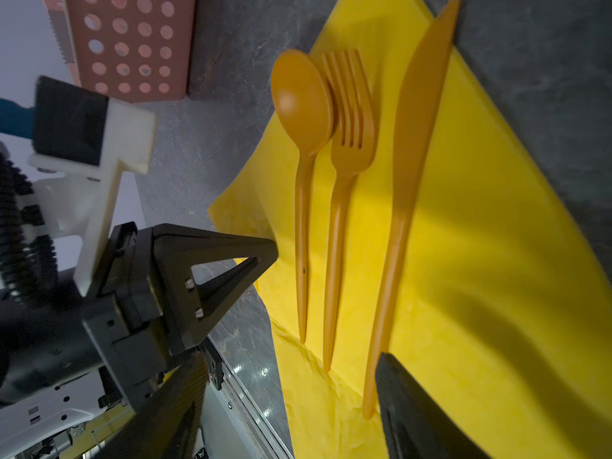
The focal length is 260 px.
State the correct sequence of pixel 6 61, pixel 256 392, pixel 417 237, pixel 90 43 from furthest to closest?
pixel 6 61 → pixel 256 392 → pixel 90 43 → pixel 417 237

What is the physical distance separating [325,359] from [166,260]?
0.119m

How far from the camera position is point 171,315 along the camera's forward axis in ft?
0.486

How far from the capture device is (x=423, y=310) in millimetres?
117

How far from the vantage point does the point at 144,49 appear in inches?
7.26

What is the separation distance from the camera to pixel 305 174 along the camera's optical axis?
0.145 metres

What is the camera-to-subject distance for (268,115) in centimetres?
16.3

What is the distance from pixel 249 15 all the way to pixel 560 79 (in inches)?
6.06

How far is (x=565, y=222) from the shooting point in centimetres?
8.0

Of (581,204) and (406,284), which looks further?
(406,284)

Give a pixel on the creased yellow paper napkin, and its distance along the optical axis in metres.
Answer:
(494,257), 0.093 metres

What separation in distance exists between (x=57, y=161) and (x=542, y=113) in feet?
0.593

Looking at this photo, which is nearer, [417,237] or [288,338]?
[417,237]

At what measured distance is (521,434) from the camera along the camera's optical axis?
0.322ft

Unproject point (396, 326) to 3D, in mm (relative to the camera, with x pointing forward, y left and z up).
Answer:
(131, -44, -44)

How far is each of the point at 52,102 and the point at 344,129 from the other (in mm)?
127

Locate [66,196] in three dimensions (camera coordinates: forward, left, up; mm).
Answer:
(120, 119, 15)

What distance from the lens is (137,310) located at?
0.379ft
